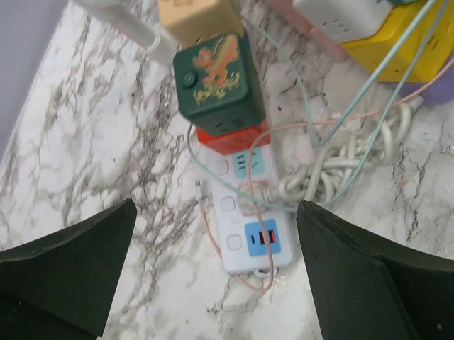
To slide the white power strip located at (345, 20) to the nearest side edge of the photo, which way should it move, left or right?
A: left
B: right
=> B: right
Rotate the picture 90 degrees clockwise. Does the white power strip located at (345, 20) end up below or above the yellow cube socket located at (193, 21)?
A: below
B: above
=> A: below
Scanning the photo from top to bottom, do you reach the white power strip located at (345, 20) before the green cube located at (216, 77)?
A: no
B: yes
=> B: yes
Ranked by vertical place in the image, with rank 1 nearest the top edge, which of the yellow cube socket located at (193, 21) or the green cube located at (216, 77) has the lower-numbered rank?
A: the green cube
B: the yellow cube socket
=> B: the yellow cube socket
